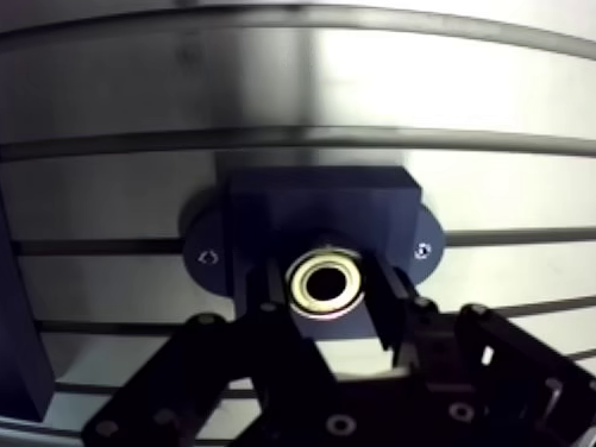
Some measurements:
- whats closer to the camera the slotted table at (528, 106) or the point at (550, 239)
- The slotted table at (528, 106)
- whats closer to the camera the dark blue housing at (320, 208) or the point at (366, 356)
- The dark blue housing at (320, 208)
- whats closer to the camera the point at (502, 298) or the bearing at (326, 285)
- The bearing at (326, 285)
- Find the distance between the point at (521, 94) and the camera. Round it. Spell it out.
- Nineteen centimetres
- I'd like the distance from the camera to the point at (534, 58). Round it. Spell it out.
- Eighteen centimetres
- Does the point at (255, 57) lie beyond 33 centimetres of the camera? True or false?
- False
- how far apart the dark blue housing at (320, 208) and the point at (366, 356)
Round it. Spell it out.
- Eleven centimetres
